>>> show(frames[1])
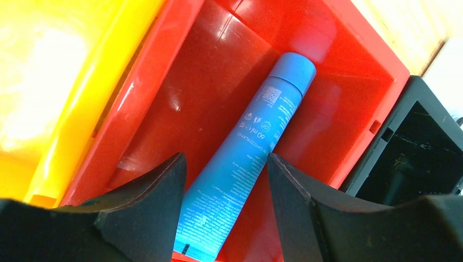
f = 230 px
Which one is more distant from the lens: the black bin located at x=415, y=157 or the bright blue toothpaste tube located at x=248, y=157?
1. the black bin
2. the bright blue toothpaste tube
1

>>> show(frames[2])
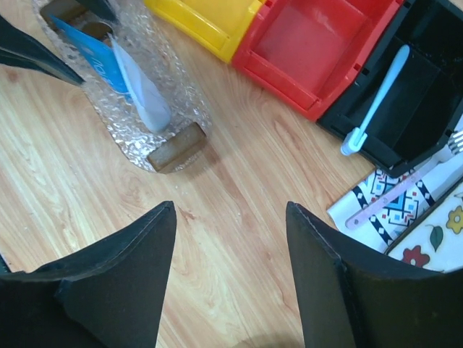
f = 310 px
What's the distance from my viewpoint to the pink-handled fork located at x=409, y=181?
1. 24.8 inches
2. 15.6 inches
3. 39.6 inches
2

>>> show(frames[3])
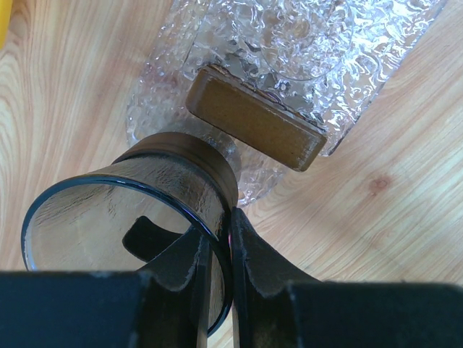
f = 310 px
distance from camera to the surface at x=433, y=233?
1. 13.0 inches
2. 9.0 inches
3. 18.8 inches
2

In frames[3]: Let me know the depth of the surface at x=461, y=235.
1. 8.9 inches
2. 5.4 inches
1

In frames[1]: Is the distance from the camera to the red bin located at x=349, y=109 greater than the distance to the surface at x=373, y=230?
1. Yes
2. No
1

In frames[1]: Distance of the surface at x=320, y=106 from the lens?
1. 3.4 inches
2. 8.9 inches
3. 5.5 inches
3

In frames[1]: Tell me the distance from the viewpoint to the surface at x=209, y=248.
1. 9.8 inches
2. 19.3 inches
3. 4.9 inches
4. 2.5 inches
3

